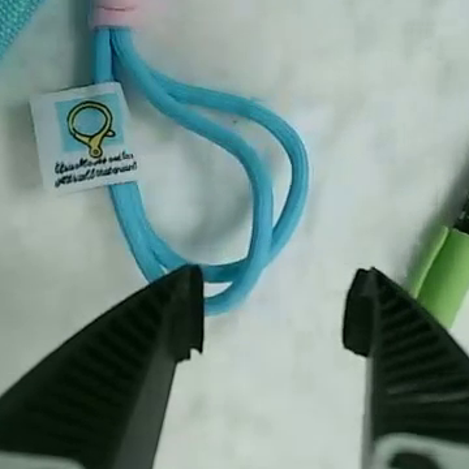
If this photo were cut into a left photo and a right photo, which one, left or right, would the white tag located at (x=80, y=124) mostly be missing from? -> Right
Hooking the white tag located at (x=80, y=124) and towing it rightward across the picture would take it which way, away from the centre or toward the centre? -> Toward the centre
